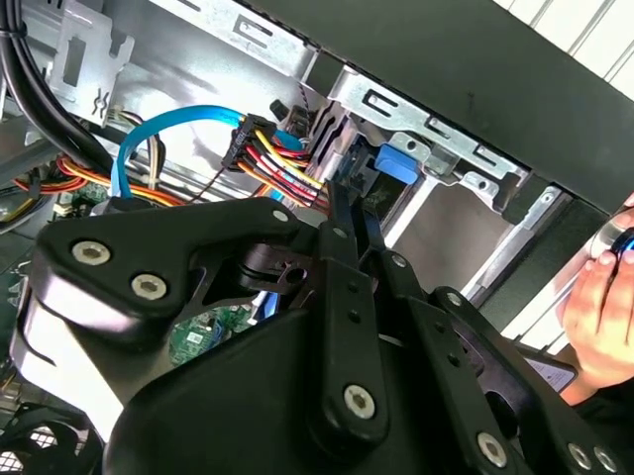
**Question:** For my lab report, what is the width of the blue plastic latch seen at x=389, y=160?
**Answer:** 1.0 cm

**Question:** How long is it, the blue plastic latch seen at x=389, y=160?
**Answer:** 1.8 cm

